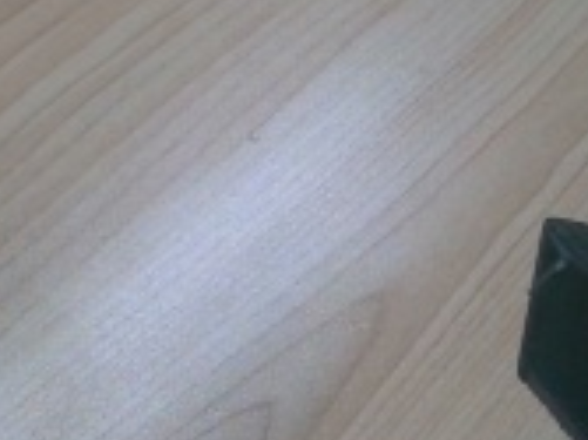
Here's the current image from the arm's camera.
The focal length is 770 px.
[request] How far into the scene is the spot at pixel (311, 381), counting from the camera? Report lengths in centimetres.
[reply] Its depth is about 17.5 centimetres.
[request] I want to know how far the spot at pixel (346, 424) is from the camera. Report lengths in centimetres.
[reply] The spot at pixel (346, 424) sits about 17.1 centimetres away.
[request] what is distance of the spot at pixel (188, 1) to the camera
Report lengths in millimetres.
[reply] The spot at pixel (188, 1) sits about 227 millimetres away.
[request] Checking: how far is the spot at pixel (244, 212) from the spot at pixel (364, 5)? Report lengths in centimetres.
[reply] Around 8.2 centimetres, point to point.
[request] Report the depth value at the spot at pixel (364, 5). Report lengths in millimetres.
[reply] 237 millimetres from the camera.
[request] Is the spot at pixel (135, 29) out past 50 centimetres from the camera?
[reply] nope
